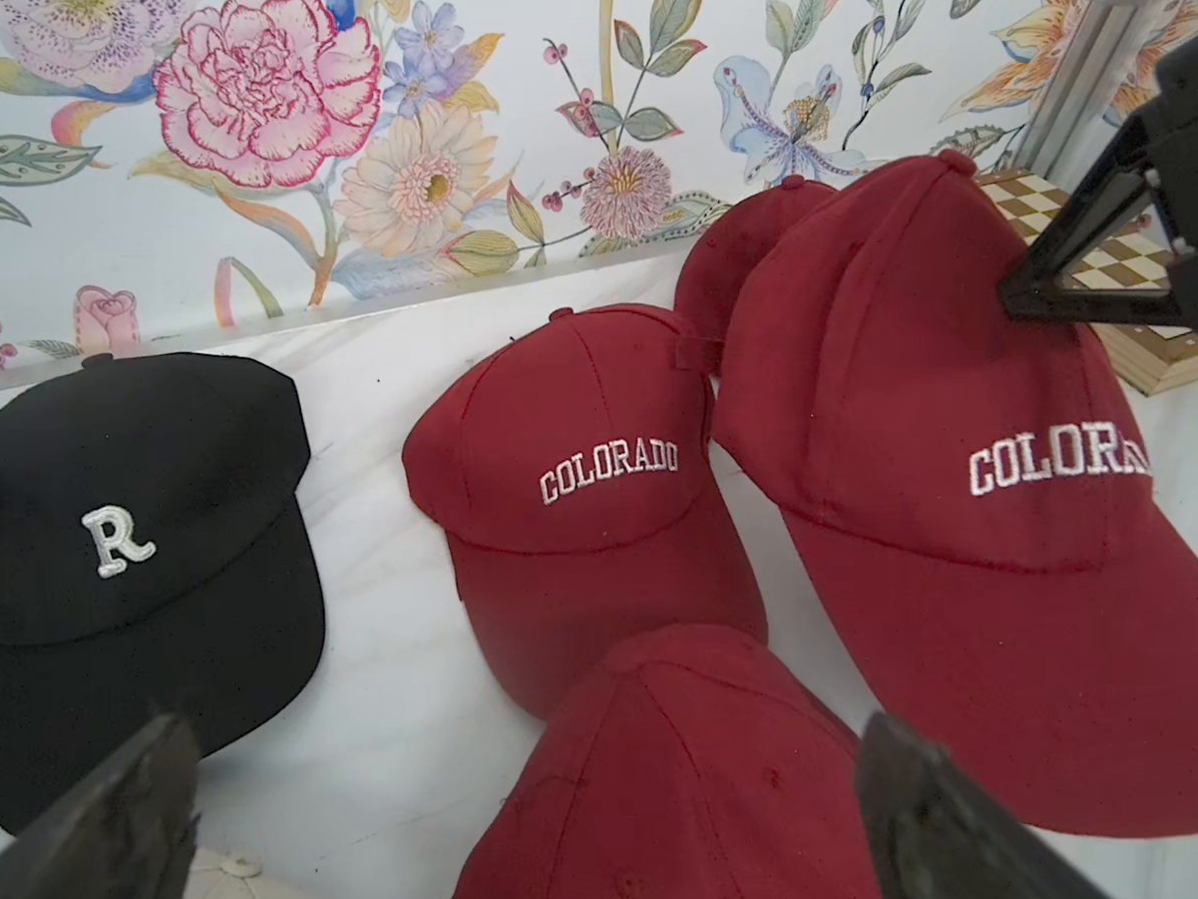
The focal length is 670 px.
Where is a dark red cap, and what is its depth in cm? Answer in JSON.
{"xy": [561, 479], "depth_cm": 34.8}
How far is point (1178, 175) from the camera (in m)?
0.17
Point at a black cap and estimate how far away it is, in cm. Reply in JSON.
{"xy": [115, 571], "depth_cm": 32.4}
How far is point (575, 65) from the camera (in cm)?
53.2
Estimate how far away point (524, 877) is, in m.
0.22
